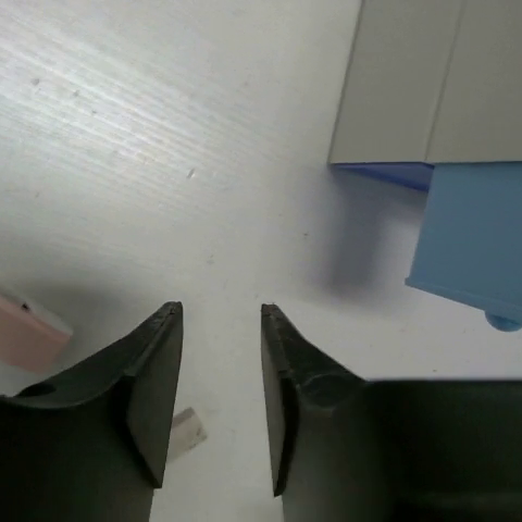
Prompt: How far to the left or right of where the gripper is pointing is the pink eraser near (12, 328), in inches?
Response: Left by 3.8 inches.

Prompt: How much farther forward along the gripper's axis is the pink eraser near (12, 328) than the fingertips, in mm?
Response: Roughly 19 millimetres.

